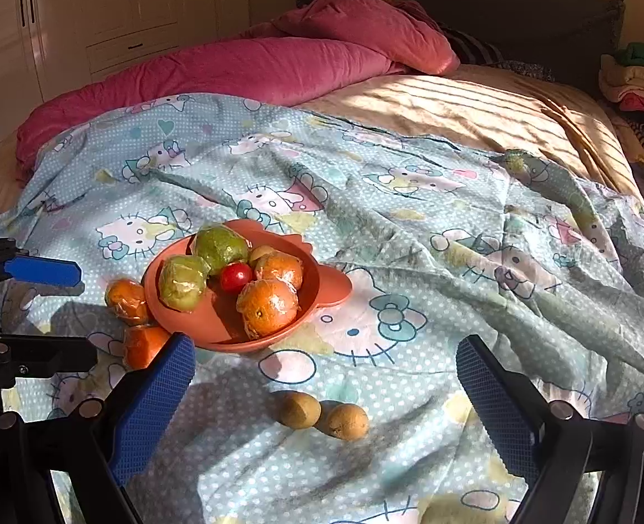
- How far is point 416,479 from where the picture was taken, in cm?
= 15.2
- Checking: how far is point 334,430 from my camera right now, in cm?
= 17.8
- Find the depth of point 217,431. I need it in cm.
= 18.4
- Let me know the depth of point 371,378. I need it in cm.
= 20.4
